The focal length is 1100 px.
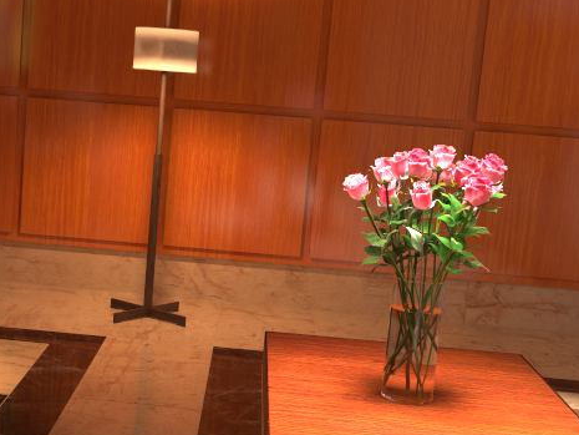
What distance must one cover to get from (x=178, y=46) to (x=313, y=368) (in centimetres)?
259

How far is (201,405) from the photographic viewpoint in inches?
164

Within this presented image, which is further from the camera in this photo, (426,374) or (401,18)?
(401,18)

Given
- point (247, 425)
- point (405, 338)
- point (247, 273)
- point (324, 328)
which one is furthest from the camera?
point (247, 273)

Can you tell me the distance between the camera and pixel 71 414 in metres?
3.91

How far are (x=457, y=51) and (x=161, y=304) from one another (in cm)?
203

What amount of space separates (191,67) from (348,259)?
1.52 m

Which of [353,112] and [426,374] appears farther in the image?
[353,112]

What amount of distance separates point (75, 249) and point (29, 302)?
538 mm

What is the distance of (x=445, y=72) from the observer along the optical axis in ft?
19.5

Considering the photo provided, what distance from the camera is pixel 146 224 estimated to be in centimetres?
601

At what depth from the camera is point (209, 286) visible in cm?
612

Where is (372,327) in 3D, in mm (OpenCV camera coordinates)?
(429, 572, 5839)

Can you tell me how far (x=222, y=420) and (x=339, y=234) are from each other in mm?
2180

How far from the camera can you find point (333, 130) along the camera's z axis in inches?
235

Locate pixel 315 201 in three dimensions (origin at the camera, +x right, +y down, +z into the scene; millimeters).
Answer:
(137, -87, 6018)

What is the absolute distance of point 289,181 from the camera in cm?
600

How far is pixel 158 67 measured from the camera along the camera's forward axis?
5.06m

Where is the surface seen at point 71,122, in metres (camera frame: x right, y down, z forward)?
(-1.18, -0.52, 5.93)

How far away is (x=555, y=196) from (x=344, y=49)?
53.6 inches

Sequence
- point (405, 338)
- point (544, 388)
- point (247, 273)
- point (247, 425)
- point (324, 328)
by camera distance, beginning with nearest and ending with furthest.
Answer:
point (405, 338) < point (544, 388) < point (247, 425) < point (324, 328) < point (247, 273)

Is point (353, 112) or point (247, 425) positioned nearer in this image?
point (247, 425)

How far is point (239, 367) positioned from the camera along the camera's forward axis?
479 cm
